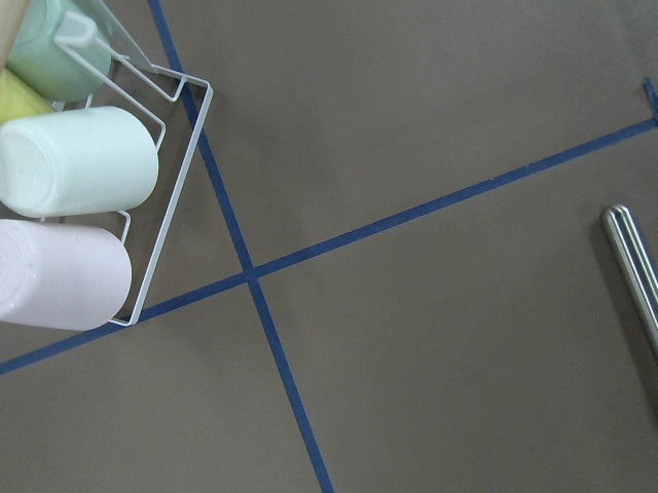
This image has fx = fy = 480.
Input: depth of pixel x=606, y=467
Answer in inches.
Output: 16.2 inches
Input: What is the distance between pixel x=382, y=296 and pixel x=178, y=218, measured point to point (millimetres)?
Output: 198 millimetres
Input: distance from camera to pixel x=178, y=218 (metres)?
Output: 0.434 metres
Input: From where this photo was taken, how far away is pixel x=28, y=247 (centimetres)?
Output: 27.0 centimetres
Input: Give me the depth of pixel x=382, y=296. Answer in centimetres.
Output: 42.6 centimetres
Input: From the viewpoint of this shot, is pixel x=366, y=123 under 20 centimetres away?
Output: no
